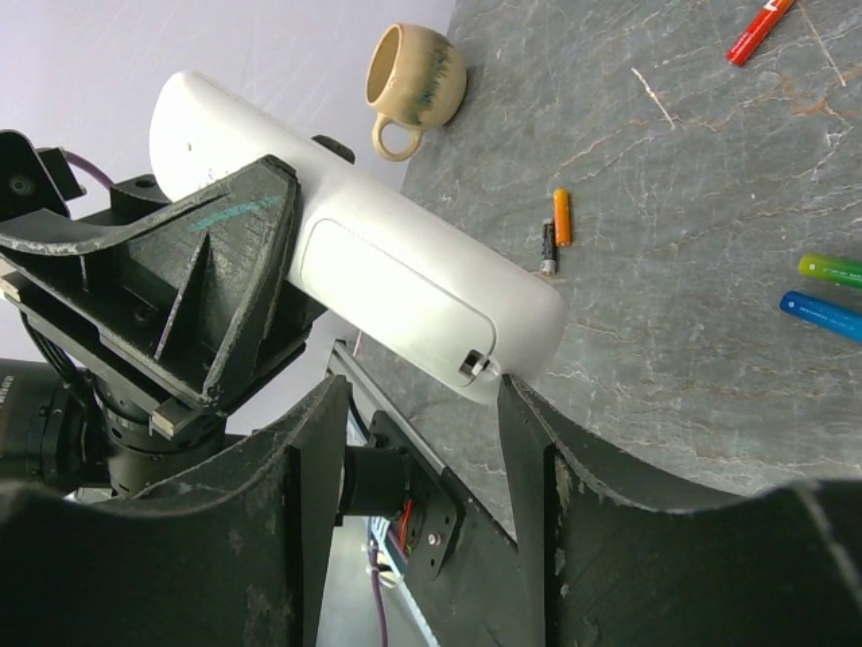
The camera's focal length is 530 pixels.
The lateral move that lines the hand up with the red battery is 170 mm to the right.
Counting only the direction the gripper points, the red battery is ahead of the jaw tips by 205 mm.
